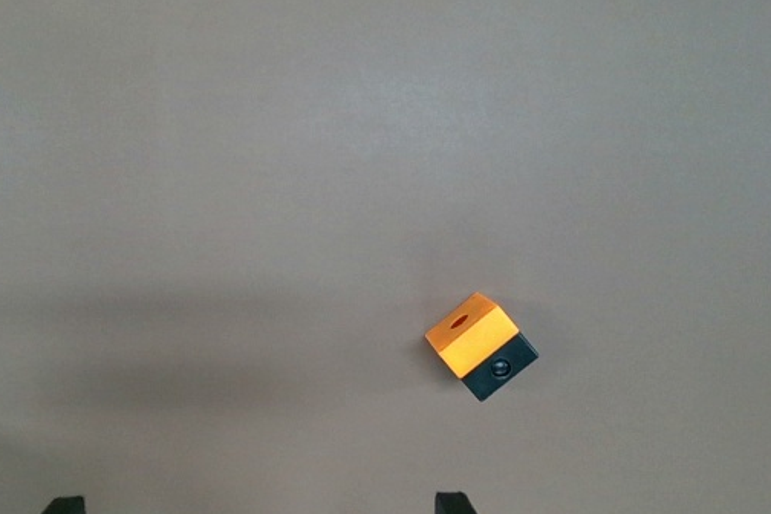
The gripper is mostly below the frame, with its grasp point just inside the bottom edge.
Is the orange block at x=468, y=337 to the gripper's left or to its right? That's right.
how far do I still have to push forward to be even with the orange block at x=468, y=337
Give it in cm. The orange block at x=468, y=337: 38.3 centimetres.
